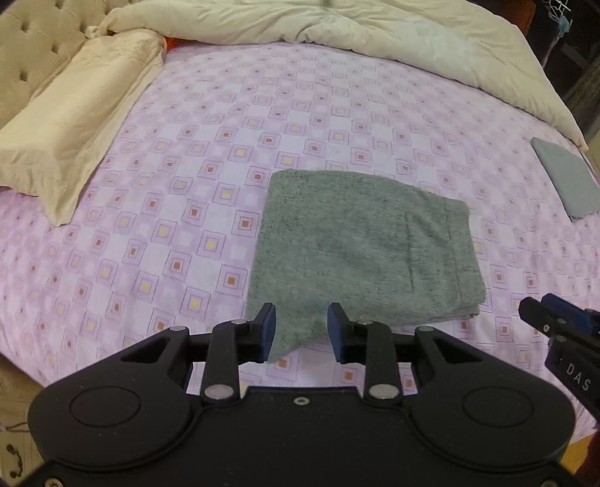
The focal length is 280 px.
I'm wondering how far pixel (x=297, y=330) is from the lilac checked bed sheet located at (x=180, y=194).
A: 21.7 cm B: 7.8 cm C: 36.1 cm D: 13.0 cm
A

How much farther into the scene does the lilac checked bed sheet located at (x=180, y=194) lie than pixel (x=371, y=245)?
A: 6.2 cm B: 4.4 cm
B

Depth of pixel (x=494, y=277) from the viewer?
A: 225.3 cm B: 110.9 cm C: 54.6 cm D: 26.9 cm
D

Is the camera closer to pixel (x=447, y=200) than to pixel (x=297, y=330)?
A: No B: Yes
A

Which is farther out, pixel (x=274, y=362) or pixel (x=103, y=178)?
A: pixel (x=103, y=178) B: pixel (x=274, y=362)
A

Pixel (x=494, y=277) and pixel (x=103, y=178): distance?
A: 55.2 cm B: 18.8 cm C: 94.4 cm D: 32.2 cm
A

